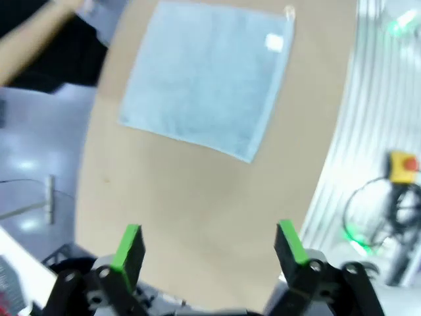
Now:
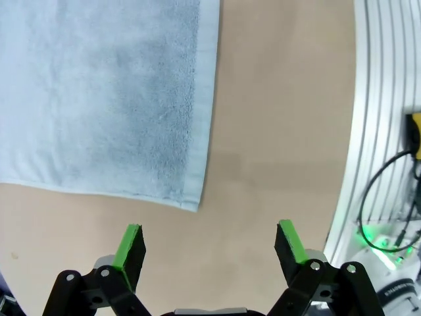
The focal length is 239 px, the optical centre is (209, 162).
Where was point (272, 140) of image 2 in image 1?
[292, 136]
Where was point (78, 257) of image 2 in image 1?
[168, 182]
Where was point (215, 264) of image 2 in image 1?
[251, 198]
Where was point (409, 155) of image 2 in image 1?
[387, 181]
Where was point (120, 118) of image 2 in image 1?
[226, 110]
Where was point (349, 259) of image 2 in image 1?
[334, 248]
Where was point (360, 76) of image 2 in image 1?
[356, 122]
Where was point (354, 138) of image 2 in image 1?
[346, 160]
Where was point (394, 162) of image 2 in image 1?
[375, 183]
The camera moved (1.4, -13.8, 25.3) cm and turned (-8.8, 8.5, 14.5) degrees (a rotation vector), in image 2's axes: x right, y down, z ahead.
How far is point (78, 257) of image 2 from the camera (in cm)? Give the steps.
In image 1: (168, 182)
Lens distortion: too large to triangulate
Estimated depth: about 28.4 cm
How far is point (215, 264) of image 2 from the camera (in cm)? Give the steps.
In image 1: (251, 198)
Lens distortion: too large to triangulate
Estimated depth: about 26.7 cm
